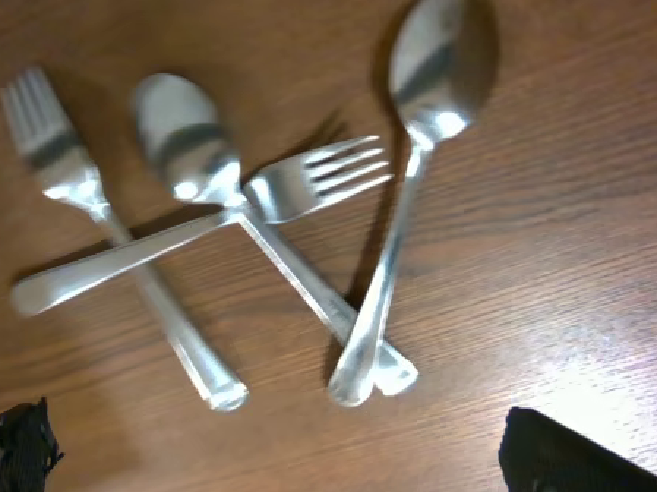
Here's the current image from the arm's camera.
<question>If the fork located at x=303, y=183 were pushed toward the left edge of the photo, would it get horizontally farther from the metal utensil located at x=444, y=65?</question>
<answer>yes</answer>
<question>Which way, leftward or rightward in the camera's view, must the metal utensil located at x=444, y=65 be slid to knock into the fork located at x=303, y=183?</question>
<answer>leftward</answer>
<question>Measuring distance in pixels from the image's bottom edge, which of the metal utensil located at x=444, y=65 or the fork located at x=303, y=183 is closer?</question>
<answer>the fork</answer>
<question>In pixel coordinates where y counts downward from the top row, which of the metal utensil located at x=444, y=65 or the fork located at x=303, y=183 has the smaller y value?</question>
<answer>the metal utensil</answer>
